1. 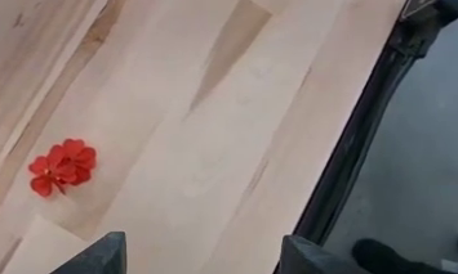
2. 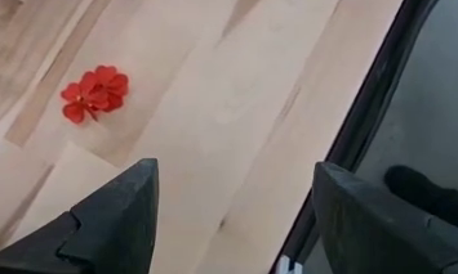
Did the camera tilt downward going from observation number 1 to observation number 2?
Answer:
yes
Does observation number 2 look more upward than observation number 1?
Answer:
no
